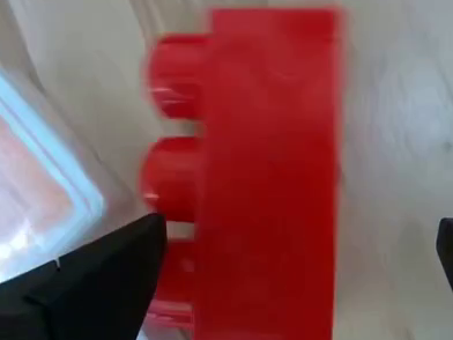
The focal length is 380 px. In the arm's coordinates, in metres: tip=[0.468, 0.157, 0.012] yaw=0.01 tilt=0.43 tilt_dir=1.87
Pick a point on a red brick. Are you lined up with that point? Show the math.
Red brick: pixel (257, 177)
Spot straight below the gripper: (305, 230)
Offset right in the image ≈ -0.013 m
Offset up in the image ≈ 0.015 m
Image right, in the arm's axes = (cos(yaw), sin(yaw)) = (cos(0.01), sin(0.01)) = (1.000, 0.010)
Image up, in the arm's axes = (-sin(yaw), cos(yaw)) = (-0.010, 1.000)
Move = offset right × image right + offset up × image up = -0.013 × (1.000, 0.010) + 0.015 × (-0.010, 1.000) = (-0.013, 0.015) m
New position = tip + move = (0.468, 0.157) + (-0.013, 0.015) = (0.455, 0.172) m
Length of the move = √((-0.013)² + 0.015²) = 0.01985 m
Lined up (within 0.02 m)? 0.01985 < 0.02, so yes
